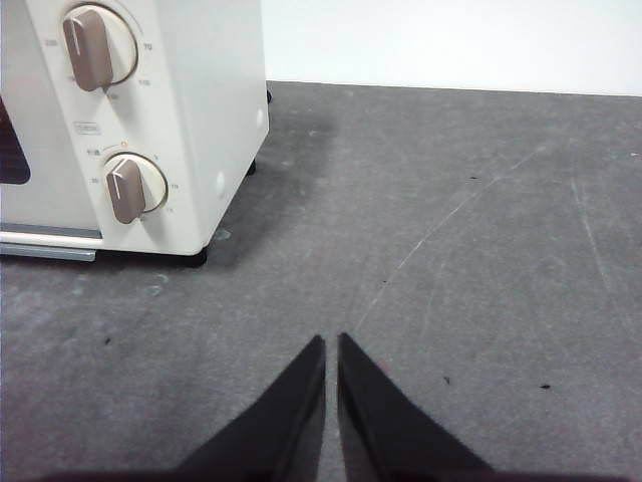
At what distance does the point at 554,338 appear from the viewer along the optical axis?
26.8cm

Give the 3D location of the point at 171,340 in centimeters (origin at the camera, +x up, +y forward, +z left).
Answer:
(-5.9, 26.5, 9.2)

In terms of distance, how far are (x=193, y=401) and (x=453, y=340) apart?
14.9cm

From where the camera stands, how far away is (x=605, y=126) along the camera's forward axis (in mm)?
539

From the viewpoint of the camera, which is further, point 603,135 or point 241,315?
point 603,135

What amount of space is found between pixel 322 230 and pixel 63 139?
18.4 cm

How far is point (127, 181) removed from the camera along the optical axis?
244 mm

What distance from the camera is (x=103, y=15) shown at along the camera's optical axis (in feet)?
0.677

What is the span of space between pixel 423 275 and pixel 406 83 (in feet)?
1.387

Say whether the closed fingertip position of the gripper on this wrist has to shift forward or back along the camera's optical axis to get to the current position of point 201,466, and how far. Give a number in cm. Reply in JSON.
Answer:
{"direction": "back", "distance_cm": 5.7}

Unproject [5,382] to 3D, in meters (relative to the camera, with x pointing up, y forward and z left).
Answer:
(-0.076, 0.240, 0.172)

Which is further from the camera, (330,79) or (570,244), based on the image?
(330,79)

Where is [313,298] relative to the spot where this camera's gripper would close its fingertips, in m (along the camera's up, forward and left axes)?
(-0.009, 0.172, 0.011)

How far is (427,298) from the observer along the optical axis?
11.65 inches

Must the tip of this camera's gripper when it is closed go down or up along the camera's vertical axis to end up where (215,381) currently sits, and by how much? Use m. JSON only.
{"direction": "down", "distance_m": 0.046}

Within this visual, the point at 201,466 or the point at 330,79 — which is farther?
the point at 330,79

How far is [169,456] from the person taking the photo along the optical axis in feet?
0.685

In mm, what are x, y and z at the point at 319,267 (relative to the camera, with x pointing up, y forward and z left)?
(-20, 321, 7)

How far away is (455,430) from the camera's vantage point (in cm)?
22.0

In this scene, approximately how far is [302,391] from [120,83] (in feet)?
0.655

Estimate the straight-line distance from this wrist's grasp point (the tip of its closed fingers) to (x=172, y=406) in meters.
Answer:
0.145

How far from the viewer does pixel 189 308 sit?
0.286 m

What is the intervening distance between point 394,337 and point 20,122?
0.795 feet

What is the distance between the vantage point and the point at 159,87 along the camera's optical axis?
225 millimetres

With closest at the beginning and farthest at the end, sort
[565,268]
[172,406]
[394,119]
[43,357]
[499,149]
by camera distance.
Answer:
1. [172,406]
2. [43,357]
3. [565,268]
4. [499,149]
5. [394,119]

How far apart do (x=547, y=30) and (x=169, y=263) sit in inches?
22.00

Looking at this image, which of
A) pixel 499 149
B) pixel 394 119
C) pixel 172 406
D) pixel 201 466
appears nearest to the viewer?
pixel 201 466
